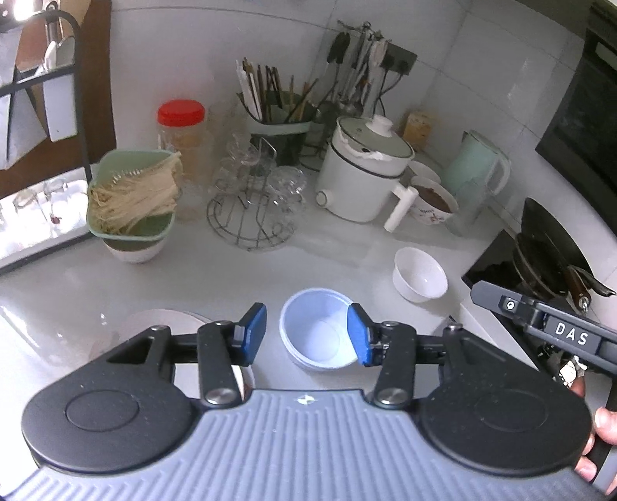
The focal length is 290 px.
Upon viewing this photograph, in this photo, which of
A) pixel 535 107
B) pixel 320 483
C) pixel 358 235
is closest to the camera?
pixel 320 483

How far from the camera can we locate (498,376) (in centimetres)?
6.1

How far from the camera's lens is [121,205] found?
13.20 inches

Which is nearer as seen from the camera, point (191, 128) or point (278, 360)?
point (278, 360)

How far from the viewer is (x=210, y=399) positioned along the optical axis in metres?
0.060

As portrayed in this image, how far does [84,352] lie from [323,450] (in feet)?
1.300

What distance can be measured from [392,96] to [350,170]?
0.537m

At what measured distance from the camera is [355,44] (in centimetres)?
55.0

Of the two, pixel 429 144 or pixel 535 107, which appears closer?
pixel 535 107

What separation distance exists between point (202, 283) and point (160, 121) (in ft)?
0.983

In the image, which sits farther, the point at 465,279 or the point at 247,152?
the point at 465,279

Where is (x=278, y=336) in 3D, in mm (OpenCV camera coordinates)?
(-42, 121, 401)

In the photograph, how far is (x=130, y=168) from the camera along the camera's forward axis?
1.163 ft

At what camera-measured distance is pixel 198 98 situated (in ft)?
1.640

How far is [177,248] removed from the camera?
1.480ft

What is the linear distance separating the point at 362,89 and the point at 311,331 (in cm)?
56.1

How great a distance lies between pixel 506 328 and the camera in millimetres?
546

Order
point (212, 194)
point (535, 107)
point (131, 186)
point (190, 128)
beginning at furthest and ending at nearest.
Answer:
point (535, 107) > point (212, 194) > point (190, 128) > point (131, 186)

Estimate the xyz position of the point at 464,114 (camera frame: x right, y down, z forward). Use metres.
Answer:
(0.603, -0.519, 0.926)

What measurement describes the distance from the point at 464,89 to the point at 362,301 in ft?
3.099

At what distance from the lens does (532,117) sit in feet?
2.373

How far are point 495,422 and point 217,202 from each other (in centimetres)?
56.0

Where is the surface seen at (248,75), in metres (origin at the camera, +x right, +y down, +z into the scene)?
(-0.106, -0.309, 0.446)
